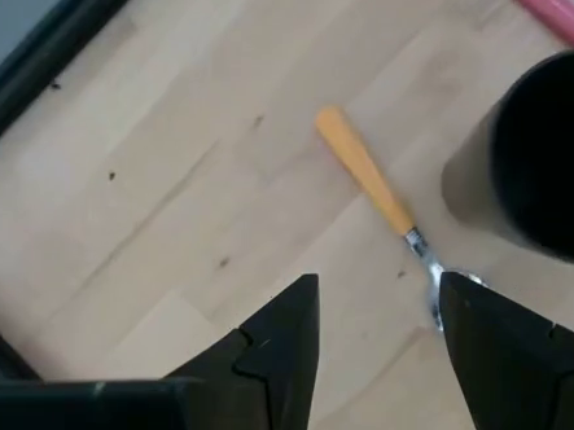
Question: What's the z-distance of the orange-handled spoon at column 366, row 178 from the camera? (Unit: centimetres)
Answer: 27.2 cm.

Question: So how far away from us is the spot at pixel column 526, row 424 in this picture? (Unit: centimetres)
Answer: 6.3 cm.

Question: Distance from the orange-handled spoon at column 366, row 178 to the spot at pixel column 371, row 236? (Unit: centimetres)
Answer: 3.9 cm.

